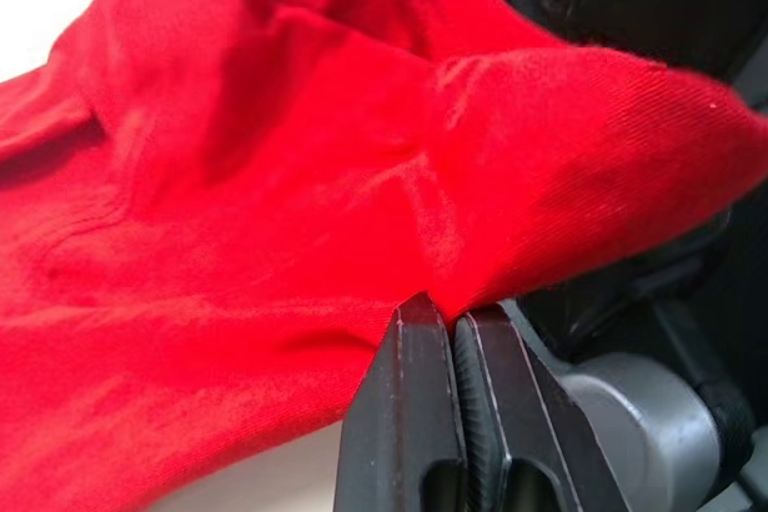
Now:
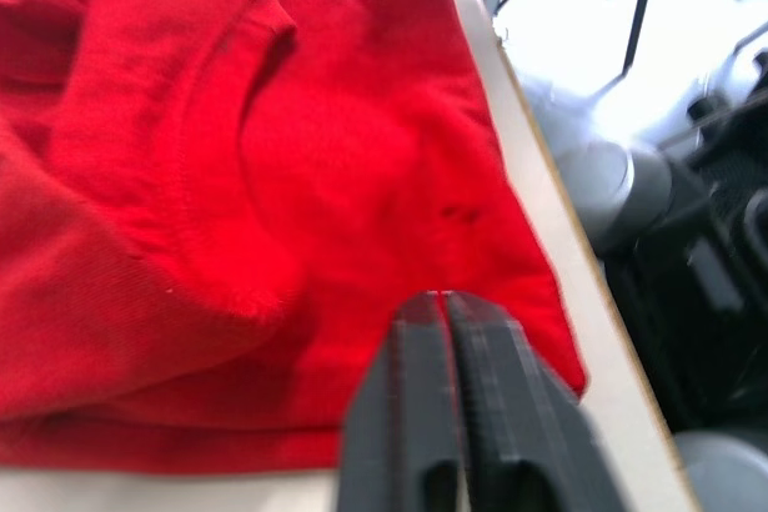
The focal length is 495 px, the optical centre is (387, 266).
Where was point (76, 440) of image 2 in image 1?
out of view
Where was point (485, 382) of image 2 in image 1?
on the gripper
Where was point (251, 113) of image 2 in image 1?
out of view
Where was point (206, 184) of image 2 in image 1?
out of view
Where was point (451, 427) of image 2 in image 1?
on the gripper
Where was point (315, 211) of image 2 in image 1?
out of view
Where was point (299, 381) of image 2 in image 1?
out of view
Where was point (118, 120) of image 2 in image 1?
out of view
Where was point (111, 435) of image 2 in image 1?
out of view
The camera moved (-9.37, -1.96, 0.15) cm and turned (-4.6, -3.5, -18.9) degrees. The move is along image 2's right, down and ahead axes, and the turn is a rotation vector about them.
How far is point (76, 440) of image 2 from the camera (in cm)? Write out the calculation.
Same point in image 1: out of view, so can't triangulate
Depth ≈ 9.9 cm
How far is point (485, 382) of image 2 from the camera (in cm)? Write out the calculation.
Same point in image 1: it moves with the camera, so can't triangulate
Depth ≈ 6.4 cm
